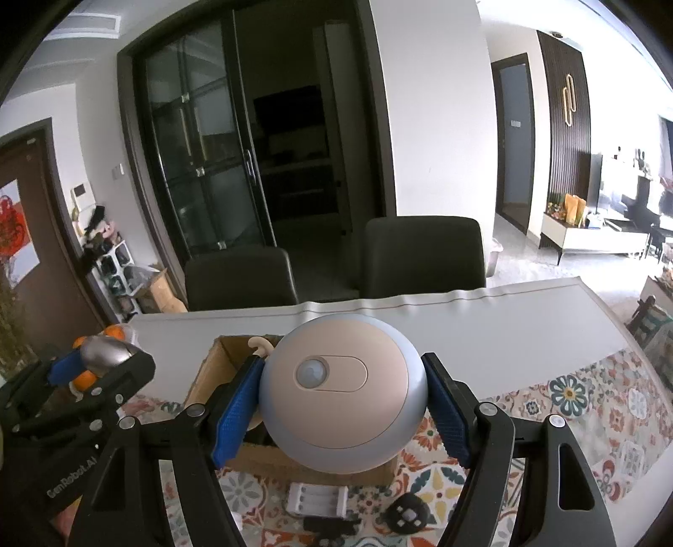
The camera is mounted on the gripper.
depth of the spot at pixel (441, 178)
46.8in
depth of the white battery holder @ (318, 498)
10.0in
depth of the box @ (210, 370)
11.5in
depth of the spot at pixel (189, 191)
53.4in
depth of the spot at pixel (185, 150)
47.4in
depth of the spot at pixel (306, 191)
119.0in
